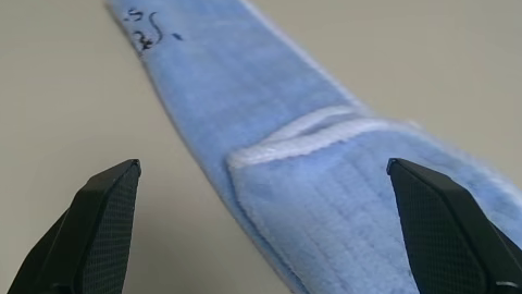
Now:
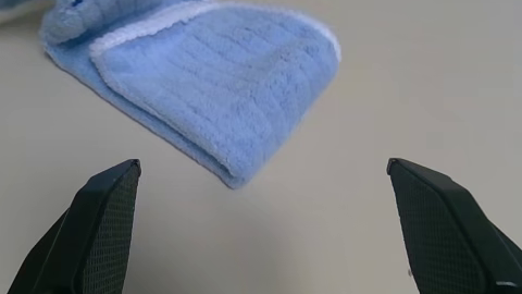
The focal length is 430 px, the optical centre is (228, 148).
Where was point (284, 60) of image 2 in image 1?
hidden
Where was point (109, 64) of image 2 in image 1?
[247, 180]
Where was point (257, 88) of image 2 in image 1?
hidden
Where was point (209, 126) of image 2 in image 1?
out of view
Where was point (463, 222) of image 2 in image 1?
on the gripper
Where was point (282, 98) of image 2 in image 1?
hidden
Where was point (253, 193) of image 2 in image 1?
out of view
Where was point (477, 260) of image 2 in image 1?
on the gripper
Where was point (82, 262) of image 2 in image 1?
on the gripper
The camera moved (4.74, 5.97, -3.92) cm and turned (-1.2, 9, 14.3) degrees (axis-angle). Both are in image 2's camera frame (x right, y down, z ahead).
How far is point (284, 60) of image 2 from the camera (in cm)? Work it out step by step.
Same point in image 1: hidden, so can't triangulate
Depth by eye ≈ 23.5 cm
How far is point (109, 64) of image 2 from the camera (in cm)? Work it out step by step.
Same point in image 1: (247, 180)
Lens distortion: small
Corrected for the turn = (247, 180) rotated by (1.2, -9, -14.3) degrees = (186, 174)
Parallax in y = 174 − 64 = 110 px
Pixels from centre = 174 − 148 = 26 px
Depth = (focal length × move down − pixels from centre × move ahead) ÷ parallax = (430 × 5.97 − 26 × (-3.92)) ÷ 110 = (2567.1 − (-101.92)) ÷ 110 = 2669.02 ÷ 110 = 24.3 cm
